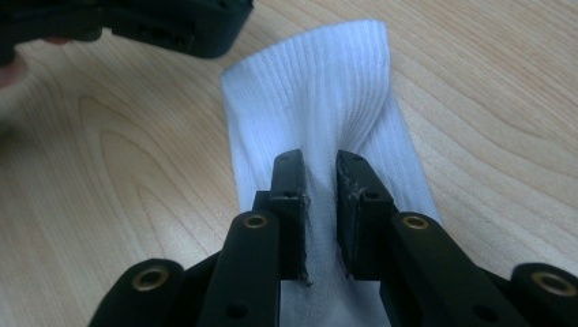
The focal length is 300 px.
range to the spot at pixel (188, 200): 12.5 cm
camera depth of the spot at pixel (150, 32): 8.5 cm
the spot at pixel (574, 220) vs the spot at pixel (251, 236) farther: the spot at pixel (574, 220)
